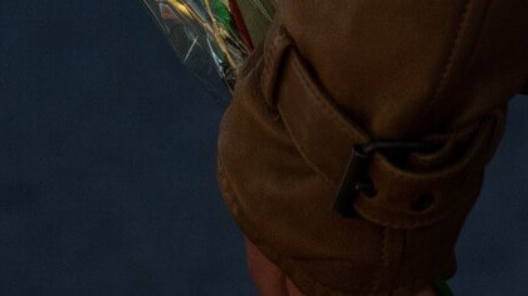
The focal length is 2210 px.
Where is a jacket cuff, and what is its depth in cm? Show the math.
Location: (314, 172)
Opposite edges: (224, 119), (453, 247)
Apparent size = √((453 − 224)² + (247 − 119)²) = 262 px
True size ≈ 13.4 cm
Depth = focal length × true size / apparent size = 2210 × 13.4 / 262 = 113.0 cm
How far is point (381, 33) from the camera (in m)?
1.081
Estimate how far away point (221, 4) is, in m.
1.266
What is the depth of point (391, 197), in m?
1.101
